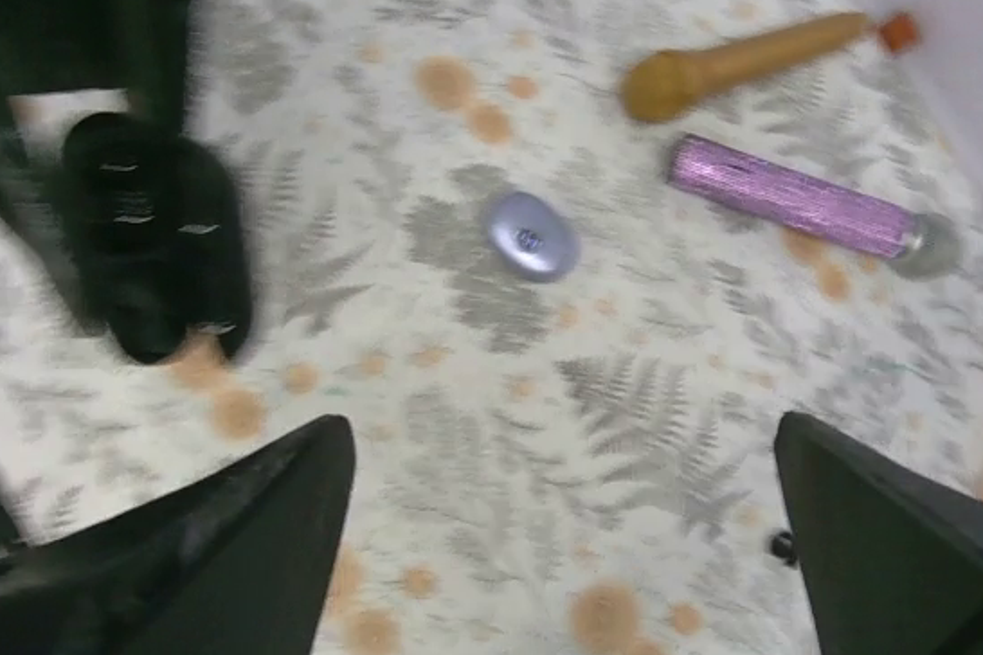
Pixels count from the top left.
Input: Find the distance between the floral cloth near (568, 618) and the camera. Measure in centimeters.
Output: 47.7 cm
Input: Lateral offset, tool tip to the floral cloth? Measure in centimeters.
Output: right: 0.1 cm
